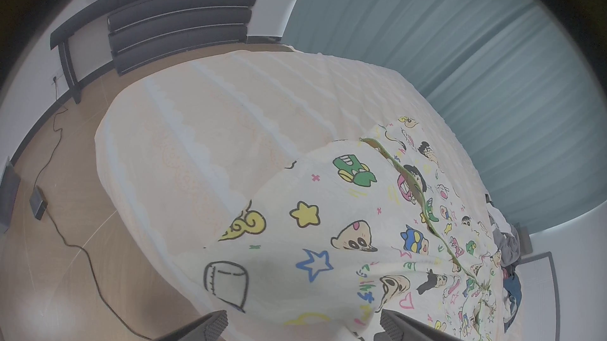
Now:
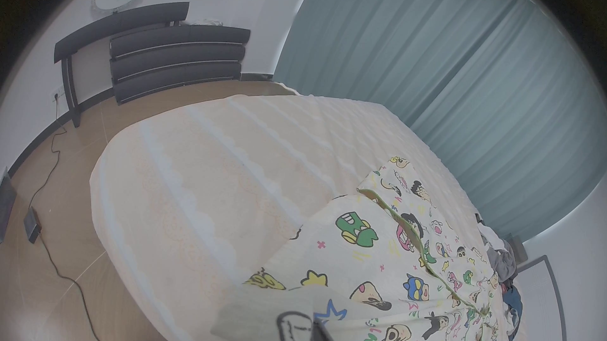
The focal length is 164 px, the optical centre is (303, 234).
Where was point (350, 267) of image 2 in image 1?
[345, 201]
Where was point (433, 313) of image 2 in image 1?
[431, 271]
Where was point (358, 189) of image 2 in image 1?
[361, 138]
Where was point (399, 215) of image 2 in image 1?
[401, 165]
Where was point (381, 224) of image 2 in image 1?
[381, 169]
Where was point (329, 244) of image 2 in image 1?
[324, 178]
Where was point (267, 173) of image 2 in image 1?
[266, 113]
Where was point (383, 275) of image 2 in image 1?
[379, 219]
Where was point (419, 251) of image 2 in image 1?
[421, 205]
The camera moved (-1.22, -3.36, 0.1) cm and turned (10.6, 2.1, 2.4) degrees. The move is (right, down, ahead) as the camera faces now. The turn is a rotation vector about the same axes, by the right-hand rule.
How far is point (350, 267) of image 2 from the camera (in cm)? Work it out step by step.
Same point in image 1: (345, 201)
Lens distortion: small
Without the rotation = (345, 201) rotated by (-10.6, -2.1, -2.4) degrees = (337, 230)
Disparity in y = 230 - 267 = -37 px
Pixels from centre = 230 - 234 = -4 px
Depth = (focal length · move down - pixels from centre · move ahead) / disparity = (164 · (-3.36) - (-4) · 0.1) / (-37) = (-551.04 - (-0.4)) / (-37) = -550.64 / (-37) = 14.9 cm
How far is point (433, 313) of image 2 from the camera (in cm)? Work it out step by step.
Same point in image 1: (431, 271)
Lens distortion: too large to triangulate
Estimated depth ≈ 16.3 cm
